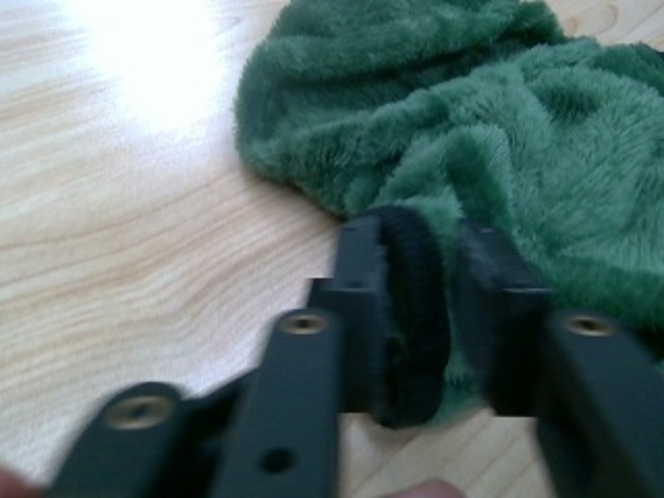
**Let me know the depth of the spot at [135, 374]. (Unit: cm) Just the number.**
11.4

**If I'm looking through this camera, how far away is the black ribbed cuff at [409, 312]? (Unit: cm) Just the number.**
8.9

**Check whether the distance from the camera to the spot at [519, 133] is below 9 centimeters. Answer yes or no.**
No.

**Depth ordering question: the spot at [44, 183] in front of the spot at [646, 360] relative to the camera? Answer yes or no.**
No.

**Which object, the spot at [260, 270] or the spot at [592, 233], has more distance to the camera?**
spot at [260, 270]

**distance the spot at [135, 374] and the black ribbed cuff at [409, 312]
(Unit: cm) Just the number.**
7.1

